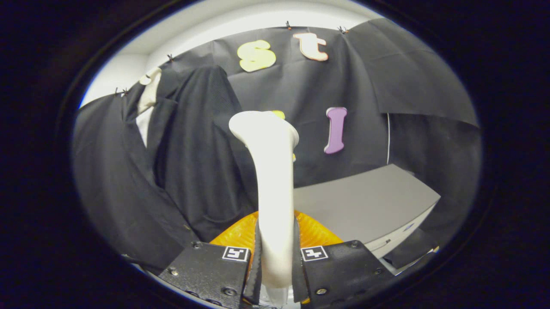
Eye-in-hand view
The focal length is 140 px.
How much is the distance from the dark suit jacket located at (189, 162) to the point at (171, 205)?
=> The straight-line distance between the dark suit jacket located at (189, 162) and the point at (171, 205) is 15.4 cm.
What's the range from the camera to the dark suit jacket located at (189, 162)?
=> From the viewpoint of this photo, the dark suit jacket located at (189, 162) is 24.1 cm away.
Can you tell how far the grey table located at (365, 201) is from the camera?
=> The depth of the grey table located at (365, 201) is 34.5 cm.
